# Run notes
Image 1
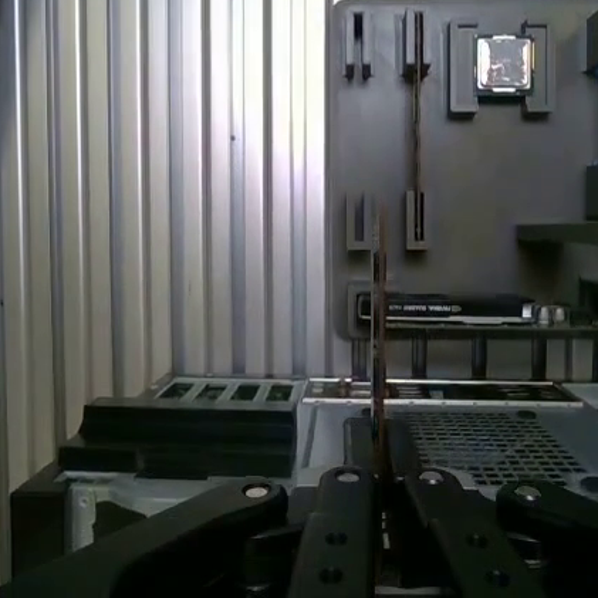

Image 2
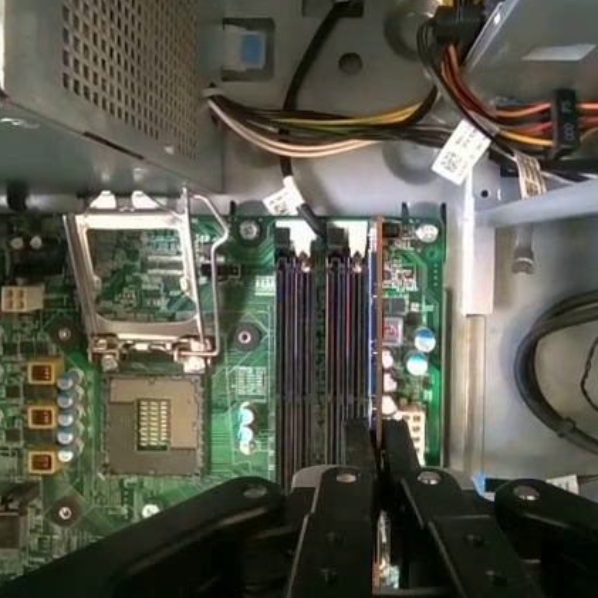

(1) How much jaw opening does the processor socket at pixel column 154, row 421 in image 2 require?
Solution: 40 mm.
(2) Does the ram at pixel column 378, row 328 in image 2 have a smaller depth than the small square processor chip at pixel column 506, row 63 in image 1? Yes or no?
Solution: Yes.
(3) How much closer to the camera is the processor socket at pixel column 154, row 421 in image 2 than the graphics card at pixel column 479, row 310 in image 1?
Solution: 54 mm.
